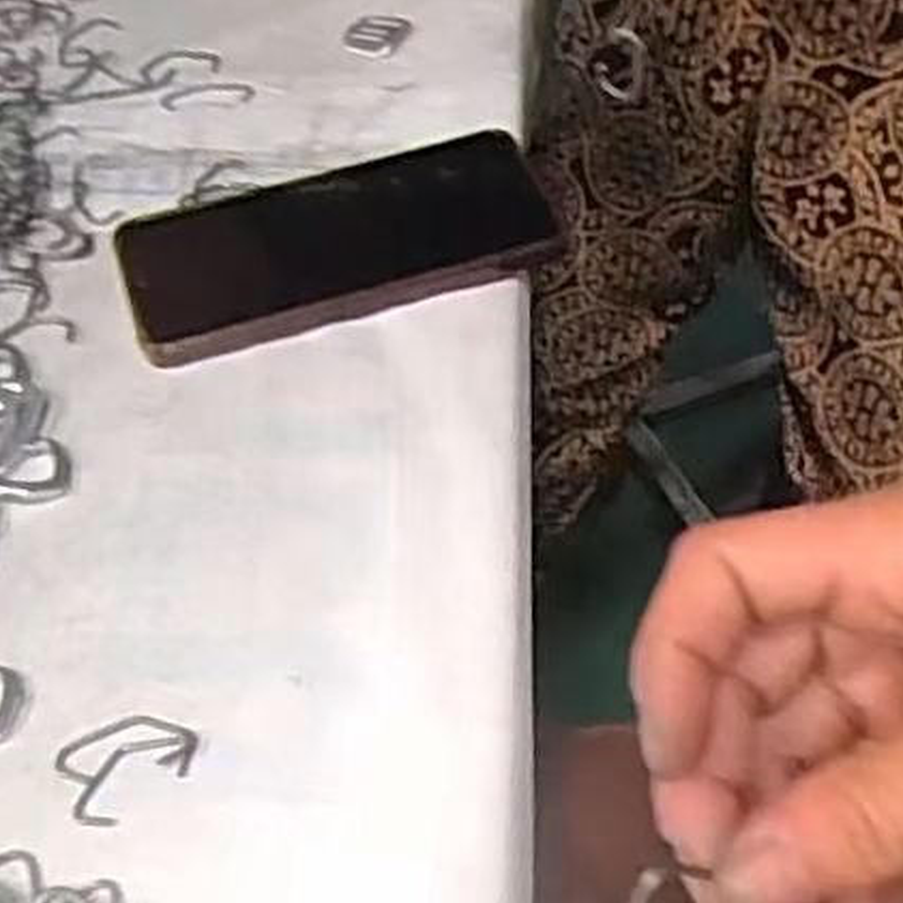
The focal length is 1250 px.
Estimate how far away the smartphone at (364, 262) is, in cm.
49.4
